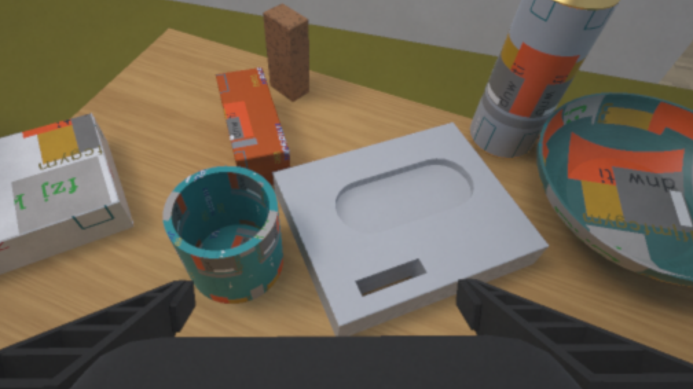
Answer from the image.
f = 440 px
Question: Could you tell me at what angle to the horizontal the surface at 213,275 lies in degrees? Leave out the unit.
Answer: 90

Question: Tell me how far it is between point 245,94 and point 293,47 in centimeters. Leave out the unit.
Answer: 5

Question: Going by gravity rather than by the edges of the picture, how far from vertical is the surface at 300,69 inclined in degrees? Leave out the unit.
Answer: 0

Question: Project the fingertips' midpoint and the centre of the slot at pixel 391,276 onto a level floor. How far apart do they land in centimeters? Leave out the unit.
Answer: 8

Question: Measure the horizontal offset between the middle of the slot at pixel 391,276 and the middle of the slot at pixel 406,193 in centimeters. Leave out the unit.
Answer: 7

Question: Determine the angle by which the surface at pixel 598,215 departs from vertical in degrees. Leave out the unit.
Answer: 90

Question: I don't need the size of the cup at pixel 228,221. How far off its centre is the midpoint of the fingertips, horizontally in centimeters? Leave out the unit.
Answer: 11

